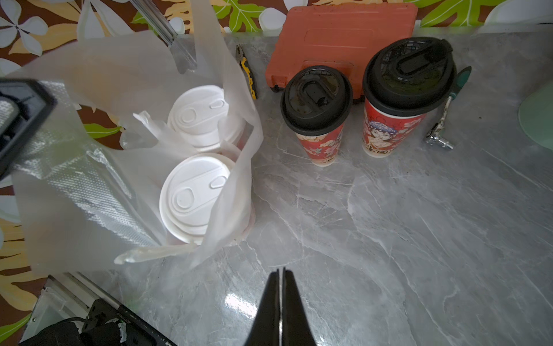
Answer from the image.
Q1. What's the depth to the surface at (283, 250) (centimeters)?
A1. 36.9

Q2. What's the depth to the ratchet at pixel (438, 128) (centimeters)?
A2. 32.8

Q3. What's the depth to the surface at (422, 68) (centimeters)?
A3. 20.0

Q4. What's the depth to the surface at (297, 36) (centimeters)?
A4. 42.5

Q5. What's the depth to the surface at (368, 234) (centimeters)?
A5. 33.6

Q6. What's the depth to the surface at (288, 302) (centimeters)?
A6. 7.5

